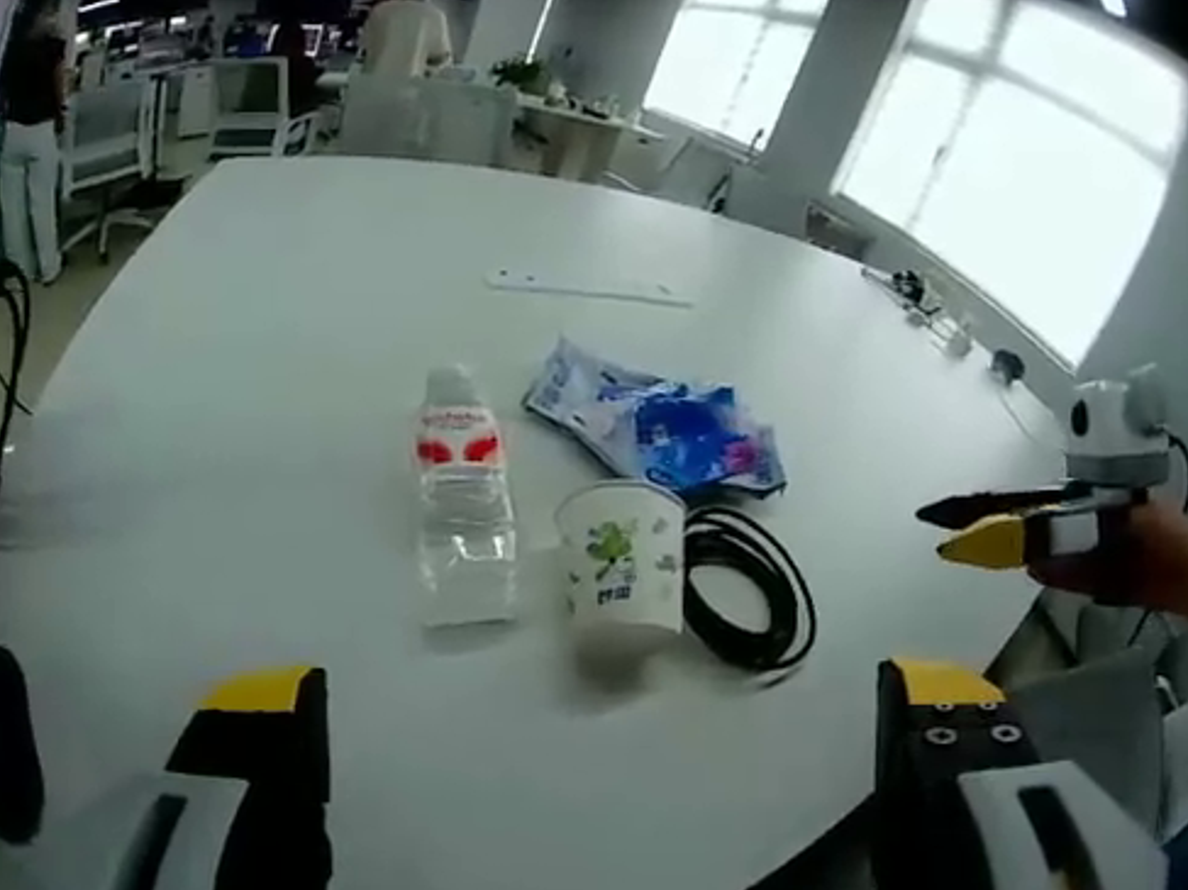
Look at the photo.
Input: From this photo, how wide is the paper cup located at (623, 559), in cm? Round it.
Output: 6 centimeters
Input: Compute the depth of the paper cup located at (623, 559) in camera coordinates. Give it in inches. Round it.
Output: Close to 10 inches.
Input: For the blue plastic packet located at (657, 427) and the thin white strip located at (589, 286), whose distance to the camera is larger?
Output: The thin white strip, by depth.
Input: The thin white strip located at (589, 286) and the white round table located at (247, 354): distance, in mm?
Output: Roughly 405 millimeters in a straight line.
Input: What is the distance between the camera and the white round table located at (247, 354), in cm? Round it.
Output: Maybe 34 centimeters.
